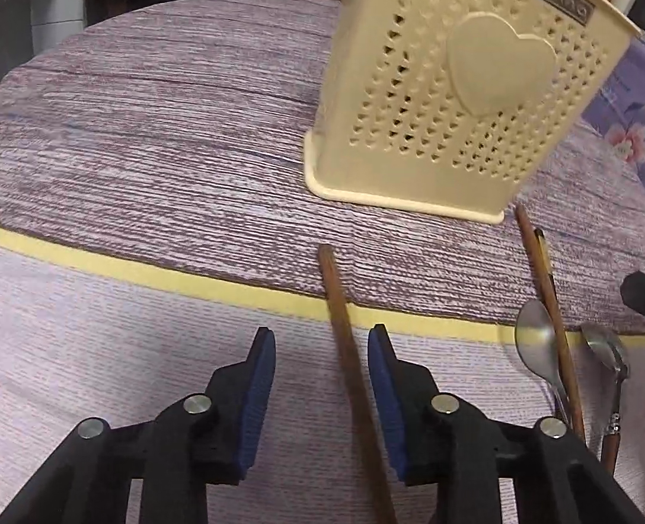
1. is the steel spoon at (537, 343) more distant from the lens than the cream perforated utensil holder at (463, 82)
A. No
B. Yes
B. Yes
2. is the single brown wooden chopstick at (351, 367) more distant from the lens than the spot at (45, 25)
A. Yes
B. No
B. No
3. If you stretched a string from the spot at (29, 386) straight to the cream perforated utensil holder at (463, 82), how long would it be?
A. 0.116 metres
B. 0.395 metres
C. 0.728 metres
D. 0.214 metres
D. 0.214 metres
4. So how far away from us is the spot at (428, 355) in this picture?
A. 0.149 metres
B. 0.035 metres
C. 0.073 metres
A. 0.149 metres
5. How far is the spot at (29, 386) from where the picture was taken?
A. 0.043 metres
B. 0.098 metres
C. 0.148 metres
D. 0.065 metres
B. 0.098 metres
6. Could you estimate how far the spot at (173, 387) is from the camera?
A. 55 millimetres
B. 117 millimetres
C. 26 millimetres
B. 117 millimetres
